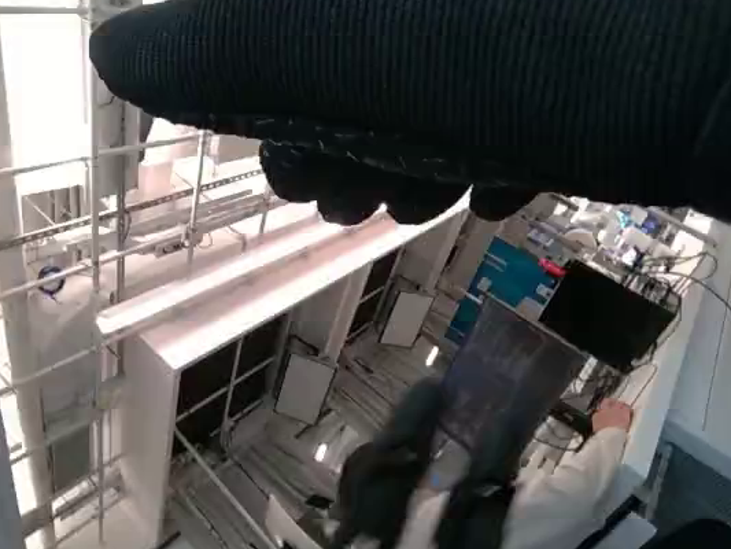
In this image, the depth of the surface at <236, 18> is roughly 7 centimetres.
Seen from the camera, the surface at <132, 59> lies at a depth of 8 centimetres.
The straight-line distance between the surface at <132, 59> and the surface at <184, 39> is 1 centimetre.
